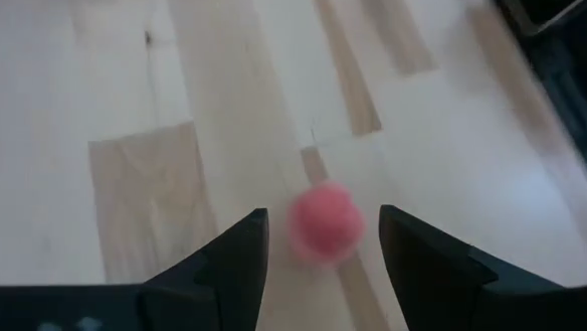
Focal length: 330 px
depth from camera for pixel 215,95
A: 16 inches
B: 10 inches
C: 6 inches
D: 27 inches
C: 6 inches
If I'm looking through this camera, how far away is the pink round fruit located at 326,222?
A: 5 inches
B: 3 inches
A: 5 inches
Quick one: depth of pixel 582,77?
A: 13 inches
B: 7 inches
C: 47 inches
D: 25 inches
B: 7 inches
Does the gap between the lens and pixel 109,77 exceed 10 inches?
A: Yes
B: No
B: No
